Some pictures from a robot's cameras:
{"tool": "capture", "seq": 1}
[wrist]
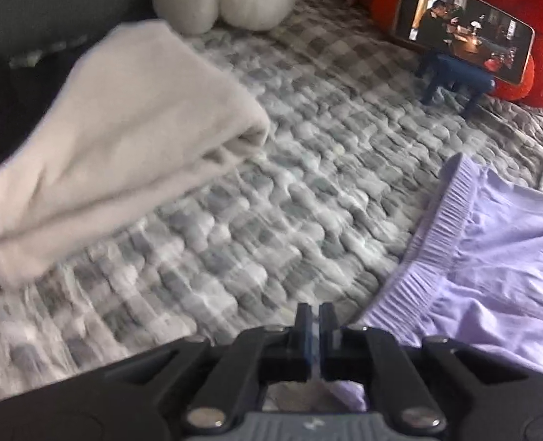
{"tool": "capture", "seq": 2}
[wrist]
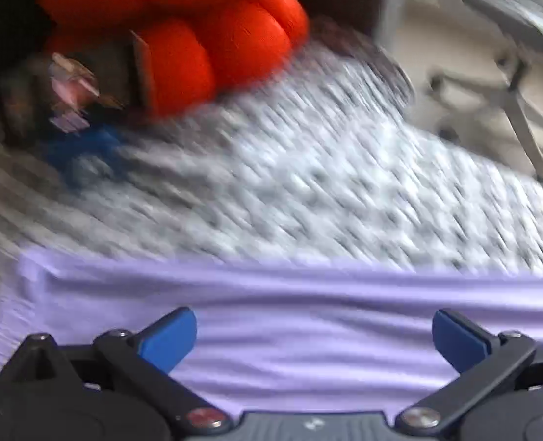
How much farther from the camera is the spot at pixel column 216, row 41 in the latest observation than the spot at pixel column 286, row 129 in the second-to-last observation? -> 0.080 meters
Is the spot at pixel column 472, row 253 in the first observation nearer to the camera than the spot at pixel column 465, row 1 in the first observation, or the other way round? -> the spot at pixel column 472, row 253 in the first observation
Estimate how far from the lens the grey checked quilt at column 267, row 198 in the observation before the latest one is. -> 0.240 meters
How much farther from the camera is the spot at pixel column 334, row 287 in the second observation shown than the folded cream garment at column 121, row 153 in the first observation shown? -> 0.070 meters
